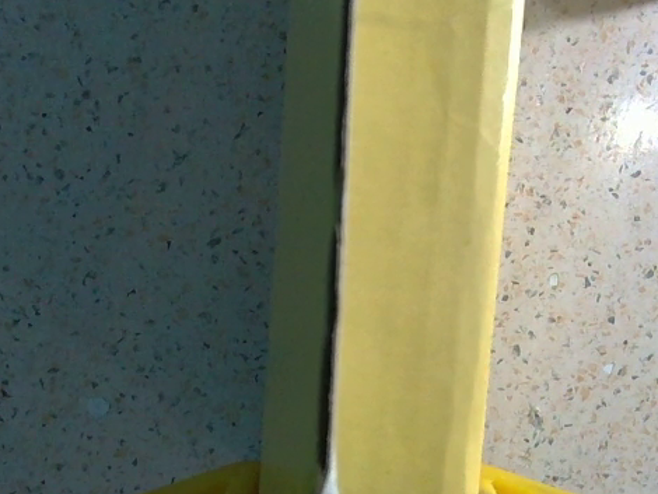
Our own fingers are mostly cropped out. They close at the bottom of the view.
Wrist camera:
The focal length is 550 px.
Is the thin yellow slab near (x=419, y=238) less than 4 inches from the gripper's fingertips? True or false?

true

